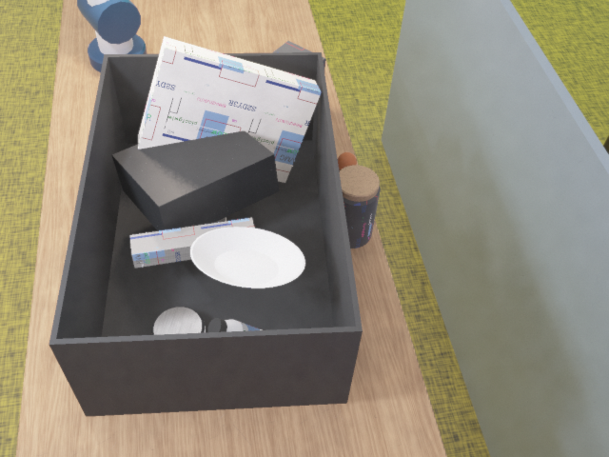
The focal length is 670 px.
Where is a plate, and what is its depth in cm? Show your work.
Position in the image: (247, 257)
Edge pixels: (191, 257), (304, 257)
Size in the image = 304 - 191 = 113 px
Physical size: about 17.0 cm
Distance from the camera = focal length * physical size / size in the image = 670 * 17.0 / 113 = 100.8 cm
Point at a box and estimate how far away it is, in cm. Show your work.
Position in the image: (226, 102)
Edge pixels: (150, 92), (304, 133)
Size in the image = sqrt((304 - 150)^2 + (133 - 92)^2) = 159 px
Physical size: about 28.1 cm
Distance from the camera = focal length * physical size / size in the image = 670 * 28.1 / 159 = 118.4 cm
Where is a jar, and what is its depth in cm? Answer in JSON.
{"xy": [360, 202], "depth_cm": 113.6}
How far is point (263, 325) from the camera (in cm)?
112.2
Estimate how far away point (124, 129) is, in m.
1.349
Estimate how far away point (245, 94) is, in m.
1.151
